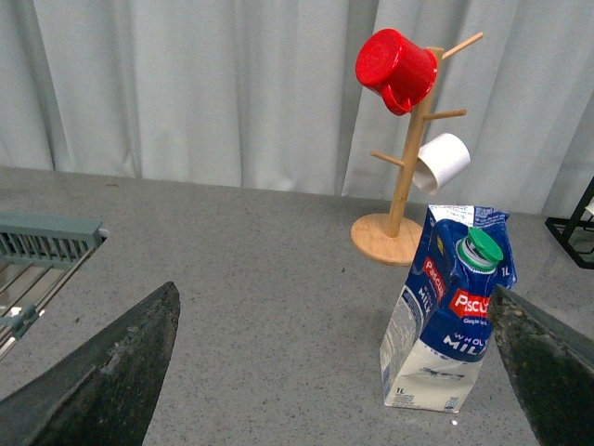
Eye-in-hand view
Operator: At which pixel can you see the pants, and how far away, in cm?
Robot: no pants in this image
Operator: What is the distance between the camera and the spot at <305, 79> (cm)?
Robot: 60.9
Operator: Need the closer of the spot at <426, 226> and the spot at <363, 380> to the camera.
Robot: spot at <426, 226>
